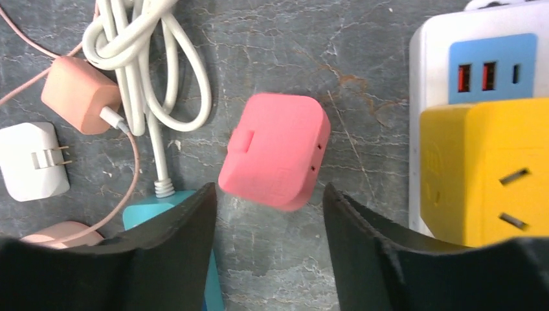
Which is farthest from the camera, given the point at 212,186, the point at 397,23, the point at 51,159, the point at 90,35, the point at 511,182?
the point at 51,159

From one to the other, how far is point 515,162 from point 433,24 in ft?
0.272

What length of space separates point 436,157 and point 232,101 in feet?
0.428

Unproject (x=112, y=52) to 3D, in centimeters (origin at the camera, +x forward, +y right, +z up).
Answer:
(16.8, -9.7, 6.3)

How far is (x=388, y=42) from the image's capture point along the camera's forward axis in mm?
164

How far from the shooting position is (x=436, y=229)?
11.9cm

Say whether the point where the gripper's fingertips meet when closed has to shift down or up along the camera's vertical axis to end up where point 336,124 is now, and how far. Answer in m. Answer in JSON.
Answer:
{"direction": "up", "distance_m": 0.037}

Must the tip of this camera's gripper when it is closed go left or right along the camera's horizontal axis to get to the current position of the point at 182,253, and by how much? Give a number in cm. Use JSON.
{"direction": "left", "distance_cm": 2.8}

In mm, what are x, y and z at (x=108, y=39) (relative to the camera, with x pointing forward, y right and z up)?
(191, -113, 80)

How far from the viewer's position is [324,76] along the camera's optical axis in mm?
176

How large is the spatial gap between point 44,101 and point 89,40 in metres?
0.064

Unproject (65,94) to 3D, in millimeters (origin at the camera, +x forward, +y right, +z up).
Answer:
(199, -149, 44)

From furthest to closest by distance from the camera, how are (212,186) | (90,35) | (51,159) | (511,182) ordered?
(51,159) → (90,35) → (212,186) → (511,182)

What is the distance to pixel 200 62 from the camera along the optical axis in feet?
0.606

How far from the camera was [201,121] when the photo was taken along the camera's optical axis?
0.194 m

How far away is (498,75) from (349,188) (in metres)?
0.096

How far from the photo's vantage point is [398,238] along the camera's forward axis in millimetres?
76

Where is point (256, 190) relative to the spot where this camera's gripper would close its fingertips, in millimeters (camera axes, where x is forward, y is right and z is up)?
(12, -8, -3)

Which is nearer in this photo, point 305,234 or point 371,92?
point 371,92

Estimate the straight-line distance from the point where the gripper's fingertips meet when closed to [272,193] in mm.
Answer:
8

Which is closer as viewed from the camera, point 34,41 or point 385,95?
point 385,95

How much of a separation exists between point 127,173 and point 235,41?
137mm

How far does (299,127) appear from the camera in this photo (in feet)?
0.509

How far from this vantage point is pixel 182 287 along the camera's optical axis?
0.092 meters

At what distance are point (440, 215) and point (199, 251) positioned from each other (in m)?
0.098

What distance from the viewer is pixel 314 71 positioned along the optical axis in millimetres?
178

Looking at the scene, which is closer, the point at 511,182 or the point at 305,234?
the point at 511,182
